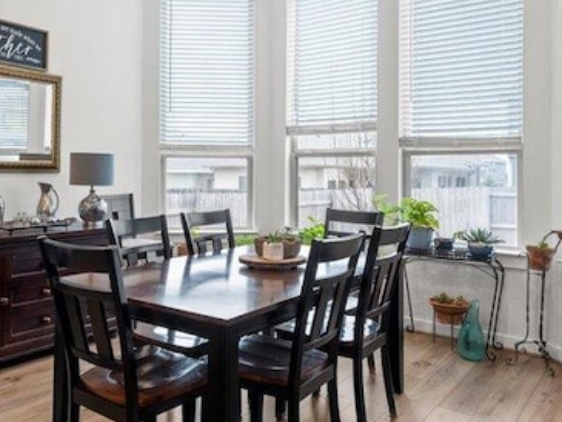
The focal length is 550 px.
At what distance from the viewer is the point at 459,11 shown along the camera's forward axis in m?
4.19

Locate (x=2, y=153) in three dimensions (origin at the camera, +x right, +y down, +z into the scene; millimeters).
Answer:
(-1977, -407, 3711)

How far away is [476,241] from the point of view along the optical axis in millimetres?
4032

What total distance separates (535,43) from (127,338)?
11.2ft

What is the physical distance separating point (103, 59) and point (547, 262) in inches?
144

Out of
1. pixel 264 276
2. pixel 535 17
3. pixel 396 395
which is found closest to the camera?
pixel 264 276

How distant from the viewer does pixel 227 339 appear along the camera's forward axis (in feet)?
6.01

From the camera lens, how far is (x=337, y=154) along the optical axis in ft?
15.7

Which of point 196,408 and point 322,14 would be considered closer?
point 196,408

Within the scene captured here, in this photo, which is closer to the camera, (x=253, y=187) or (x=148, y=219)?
(x=148, y=219)

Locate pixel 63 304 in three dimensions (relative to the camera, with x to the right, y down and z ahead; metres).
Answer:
(-0.79, 0.34, 1.96)

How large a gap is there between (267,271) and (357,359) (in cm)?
56

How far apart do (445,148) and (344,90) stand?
99 cm

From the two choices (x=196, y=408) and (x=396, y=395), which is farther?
(x=396, y=395)

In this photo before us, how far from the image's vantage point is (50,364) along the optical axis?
11.4ft

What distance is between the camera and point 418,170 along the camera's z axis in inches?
177

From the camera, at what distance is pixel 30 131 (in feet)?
12.8

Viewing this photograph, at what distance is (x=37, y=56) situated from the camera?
3.95 metres

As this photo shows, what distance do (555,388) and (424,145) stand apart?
73.4 inches

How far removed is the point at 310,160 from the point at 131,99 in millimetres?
1690

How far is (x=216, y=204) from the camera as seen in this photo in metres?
5.05

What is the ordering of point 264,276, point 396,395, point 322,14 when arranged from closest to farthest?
point 264,276, point 396,395, point 322,14

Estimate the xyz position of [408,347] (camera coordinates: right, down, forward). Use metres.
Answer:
(0.89, 0.95, 4.11)
